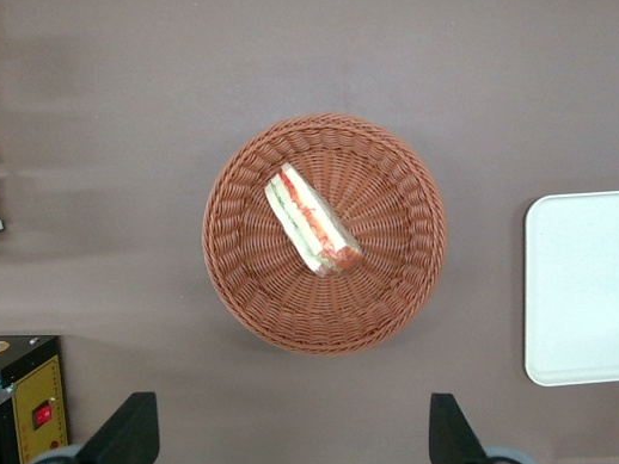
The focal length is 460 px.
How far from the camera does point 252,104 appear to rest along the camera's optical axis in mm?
596

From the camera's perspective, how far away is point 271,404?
0.64 meters

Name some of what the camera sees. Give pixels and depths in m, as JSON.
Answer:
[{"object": "sandwich", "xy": [311, 220], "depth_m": 0.518}, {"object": "tray", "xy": [614, 284], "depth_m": 0.607}]

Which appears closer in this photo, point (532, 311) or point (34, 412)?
point (34, 412)

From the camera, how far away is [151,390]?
0.64 m

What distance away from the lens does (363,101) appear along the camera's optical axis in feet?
1.94

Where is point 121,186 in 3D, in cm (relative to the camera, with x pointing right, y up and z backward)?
(-24.2, 5.8, -61.2)

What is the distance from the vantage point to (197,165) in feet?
1.99

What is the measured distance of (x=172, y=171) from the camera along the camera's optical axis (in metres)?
0.61

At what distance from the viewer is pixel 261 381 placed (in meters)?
0.64

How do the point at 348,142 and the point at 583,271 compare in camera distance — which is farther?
the point at 583,271

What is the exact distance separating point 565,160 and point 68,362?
720 mm

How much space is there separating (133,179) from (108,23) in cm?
19.1

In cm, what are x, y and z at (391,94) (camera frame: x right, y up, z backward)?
(10.4, 17.4, -59.0)

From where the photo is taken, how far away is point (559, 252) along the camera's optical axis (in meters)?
0.60

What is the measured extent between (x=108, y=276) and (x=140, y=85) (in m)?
0.25

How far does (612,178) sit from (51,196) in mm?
733
